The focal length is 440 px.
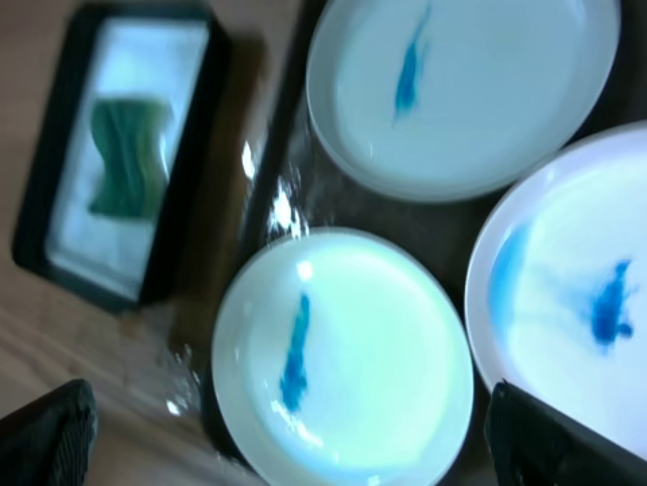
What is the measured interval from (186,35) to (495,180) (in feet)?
0.971

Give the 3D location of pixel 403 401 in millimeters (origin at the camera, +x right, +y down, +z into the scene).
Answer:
(52, 104, 292)

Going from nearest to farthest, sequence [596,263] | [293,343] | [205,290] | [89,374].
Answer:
[596,263] → [293,343] → [205,290] → [89,374]

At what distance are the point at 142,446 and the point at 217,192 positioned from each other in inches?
9.29

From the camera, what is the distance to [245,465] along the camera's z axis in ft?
1.104

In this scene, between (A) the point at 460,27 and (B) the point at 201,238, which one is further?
(B) the point at 201,238

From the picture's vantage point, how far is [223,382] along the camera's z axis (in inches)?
12.92

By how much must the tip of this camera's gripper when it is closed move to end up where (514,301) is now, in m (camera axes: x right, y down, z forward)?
(0.122, 0.001, 0.177)

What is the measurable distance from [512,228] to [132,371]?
1.104 ft

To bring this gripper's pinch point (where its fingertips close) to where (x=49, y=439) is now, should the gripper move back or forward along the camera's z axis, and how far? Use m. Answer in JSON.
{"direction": "back", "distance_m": 0.021}

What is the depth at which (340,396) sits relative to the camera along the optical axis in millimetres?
309

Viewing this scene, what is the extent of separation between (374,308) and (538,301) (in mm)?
100

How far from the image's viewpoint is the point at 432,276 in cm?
29.4

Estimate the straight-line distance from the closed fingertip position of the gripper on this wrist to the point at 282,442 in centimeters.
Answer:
25.4

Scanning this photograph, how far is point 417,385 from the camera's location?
0.290 metres

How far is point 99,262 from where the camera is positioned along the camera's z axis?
410mm

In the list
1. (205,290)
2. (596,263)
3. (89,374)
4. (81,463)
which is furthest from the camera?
(89,374)

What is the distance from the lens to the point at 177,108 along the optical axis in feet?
1.269

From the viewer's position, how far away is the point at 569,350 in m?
0.259

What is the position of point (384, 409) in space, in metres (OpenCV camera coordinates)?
(0.041, 0.111, 0.296)

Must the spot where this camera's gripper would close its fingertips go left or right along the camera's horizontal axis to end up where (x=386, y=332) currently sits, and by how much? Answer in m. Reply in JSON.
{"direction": "right", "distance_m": 0.049}

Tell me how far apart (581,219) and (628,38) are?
109mm

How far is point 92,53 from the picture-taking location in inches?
17.01

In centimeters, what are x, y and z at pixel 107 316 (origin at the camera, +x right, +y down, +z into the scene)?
(-20.9, 7.1, 40.6)

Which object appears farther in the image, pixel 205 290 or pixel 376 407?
pixel 205 290

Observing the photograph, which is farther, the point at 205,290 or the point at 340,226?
the point at 205,290

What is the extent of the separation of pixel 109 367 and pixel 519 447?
0.405 metres
